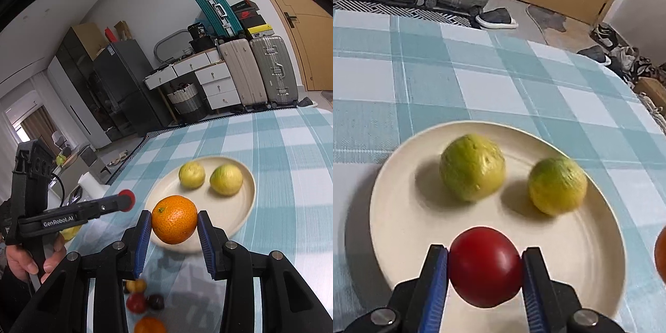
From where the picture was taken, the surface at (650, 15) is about 204.8 cm away.
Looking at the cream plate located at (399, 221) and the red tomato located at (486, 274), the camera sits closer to the red tomato.
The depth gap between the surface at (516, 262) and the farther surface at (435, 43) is 27.9 cm.
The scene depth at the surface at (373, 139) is 25.6 cm.
